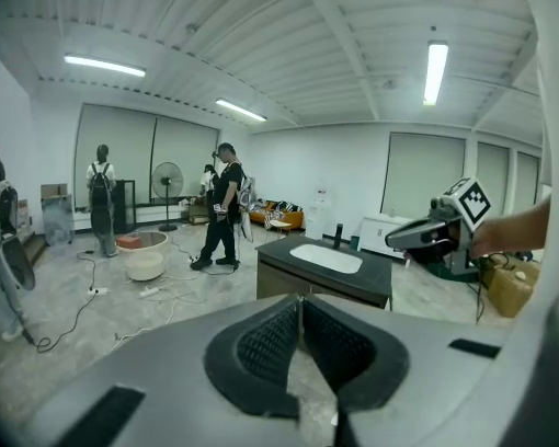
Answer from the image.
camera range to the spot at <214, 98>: 9.9 feet
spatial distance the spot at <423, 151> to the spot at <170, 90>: 17.6 feet
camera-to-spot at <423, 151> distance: 7.8 feet
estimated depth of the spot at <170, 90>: 8.4 feet
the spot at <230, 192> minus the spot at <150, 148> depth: -4.5 feet
